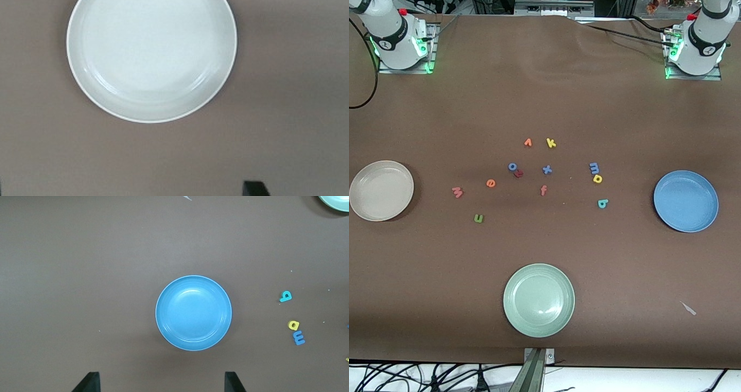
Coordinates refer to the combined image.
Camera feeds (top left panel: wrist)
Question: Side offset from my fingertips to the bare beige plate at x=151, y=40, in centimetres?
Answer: It's 1.3 cm to the right.

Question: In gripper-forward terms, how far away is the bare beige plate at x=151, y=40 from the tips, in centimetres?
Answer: Estimated 33.8 cm.

